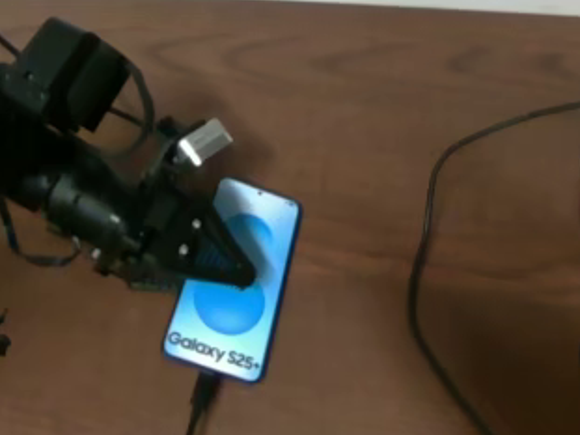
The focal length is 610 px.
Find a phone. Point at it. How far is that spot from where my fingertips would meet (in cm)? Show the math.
Where the fingertips would meet: at (272, 355), depth ~ 9.5 cm
Phone: at (219, 333), depth ~ 45.0 cm
Ahead = object depth - fingertip depth = 45.0 - 9.5 = 35.5 cm
Right of the fingertips ~ -4.0 cm
Down from the fingertips ~ 11.4 cm
Distance = sqrt(ahead**2 + right**2 + down**2) = sqrt(35.5**2 + (-4.0)**2 + 11.4**2) = 37.5 cm
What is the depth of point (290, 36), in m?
0.680
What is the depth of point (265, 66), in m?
0.651
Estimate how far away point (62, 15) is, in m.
0.740
